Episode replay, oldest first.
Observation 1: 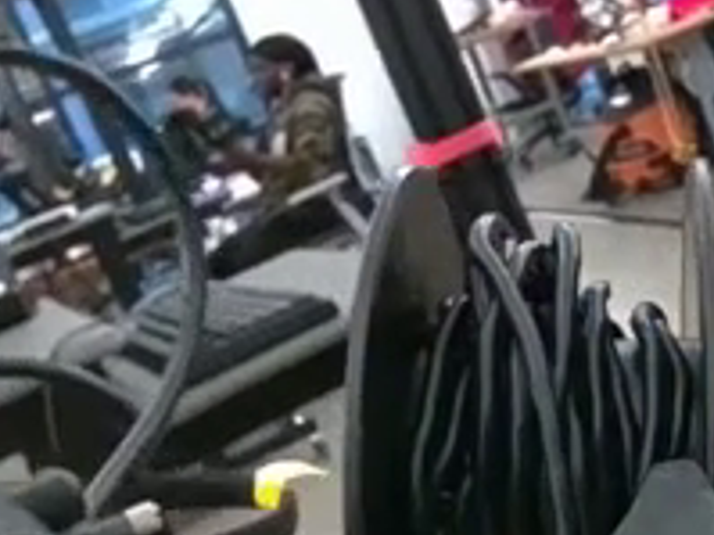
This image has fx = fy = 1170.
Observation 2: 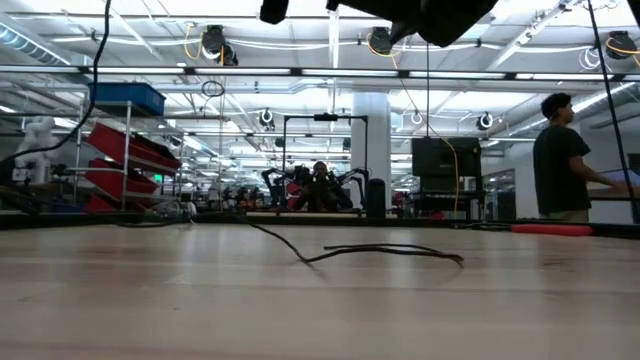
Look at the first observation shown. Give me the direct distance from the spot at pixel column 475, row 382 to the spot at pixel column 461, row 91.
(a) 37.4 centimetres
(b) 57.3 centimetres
b

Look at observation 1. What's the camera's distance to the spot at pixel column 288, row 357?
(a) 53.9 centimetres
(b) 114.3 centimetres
b

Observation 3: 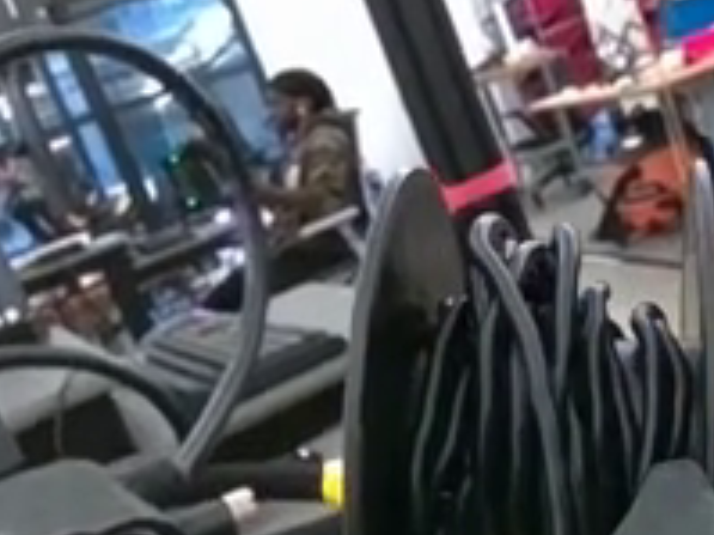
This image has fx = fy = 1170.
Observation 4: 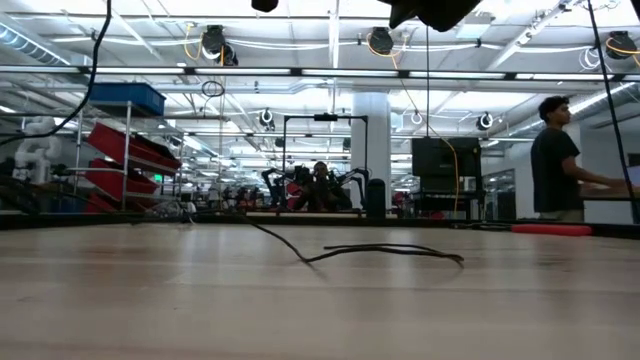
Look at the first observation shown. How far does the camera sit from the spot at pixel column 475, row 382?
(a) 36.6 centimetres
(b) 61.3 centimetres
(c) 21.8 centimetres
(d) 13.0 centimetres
d

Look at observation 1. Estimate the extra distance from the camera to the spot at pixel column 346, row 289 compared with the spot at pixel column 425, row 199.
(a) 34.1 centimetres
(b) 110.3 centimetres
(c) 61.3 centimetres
b

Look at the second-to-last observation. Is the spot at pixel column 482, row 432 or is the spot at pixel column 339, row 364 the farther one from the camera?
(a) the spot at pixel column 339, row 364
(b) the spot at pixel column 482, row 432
a

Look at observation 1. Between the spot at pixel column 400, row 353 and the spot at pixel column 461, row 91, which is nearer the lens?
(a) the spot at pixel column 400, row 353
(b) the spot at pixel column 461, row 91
a

